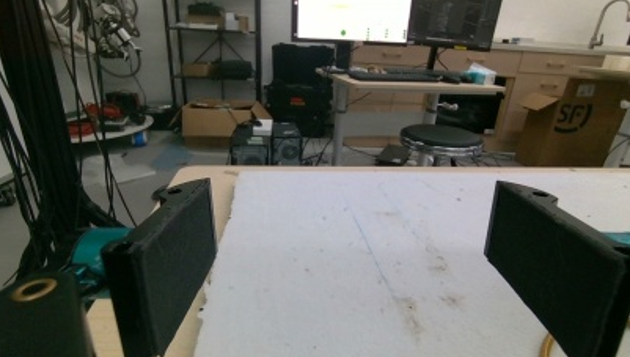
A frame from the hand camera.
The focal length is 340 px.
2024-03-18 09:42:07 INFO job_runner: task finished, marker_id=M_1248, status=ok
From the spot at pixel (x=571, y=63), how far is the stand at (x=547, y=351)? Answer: Around 338cm.
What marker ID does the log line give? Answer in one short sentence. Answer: The marker ID is M_1248.
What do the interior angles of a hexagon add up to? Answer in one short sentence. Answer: The interior angles of a hexagon add up to 720 degrees.
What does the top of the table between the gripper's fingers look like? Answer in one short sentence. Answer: It is a white surface with some dirty smudges and faint lines on it.
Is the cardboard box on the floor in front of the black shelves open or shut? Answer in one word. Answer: Open
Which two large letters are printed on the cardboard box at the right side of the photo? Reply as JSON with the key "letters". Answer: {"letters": "SF"}
